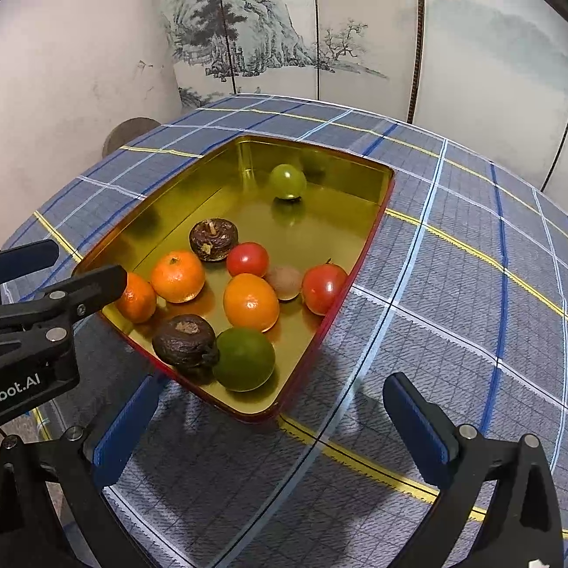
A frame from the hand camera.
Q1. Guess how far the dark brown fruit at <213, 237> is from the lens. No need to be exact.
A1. 20 centimeters.

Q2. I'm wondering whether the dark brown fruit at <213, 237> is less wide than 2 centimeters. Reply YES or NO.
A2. NO.

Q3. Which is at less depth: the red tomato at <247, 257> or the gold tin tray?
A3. The red tomato.

